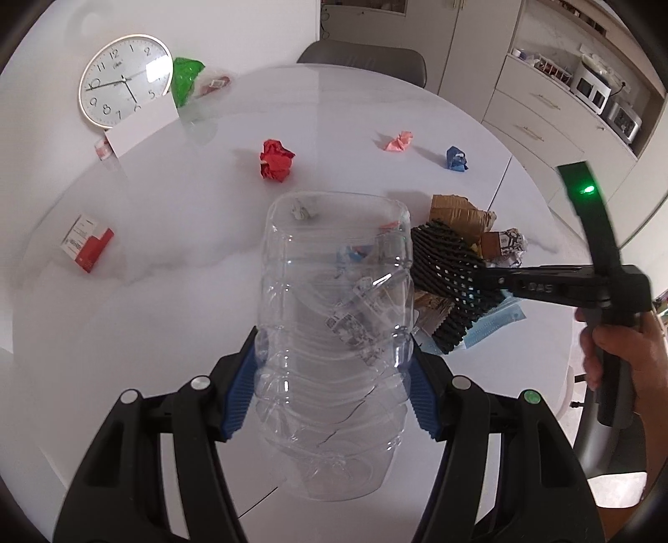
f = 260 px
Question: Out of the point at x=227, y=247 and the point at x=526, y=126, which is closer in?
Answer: The point at x=227, y=247

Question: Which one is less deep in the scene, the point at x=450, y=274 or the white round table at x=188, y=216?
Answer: The point at x=450, y=274

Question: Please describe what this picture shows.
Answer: A black gripper holds a clear, ridged plastic container above a white table scattered with crumpled paper, packaging and a round clock, while a person's hand holds another black device at the right.

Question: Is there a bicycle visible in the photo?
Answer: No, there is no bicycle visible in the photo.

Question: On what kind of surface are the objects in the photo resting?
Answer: The objects are resting on a white table with a smooth, faintly veined top.

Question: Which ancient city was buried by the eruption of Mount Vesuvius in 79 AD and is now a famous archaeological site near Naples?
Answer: Pompeii

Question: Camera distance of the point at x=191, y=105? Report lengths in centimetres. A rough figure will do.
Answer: ~52 cm

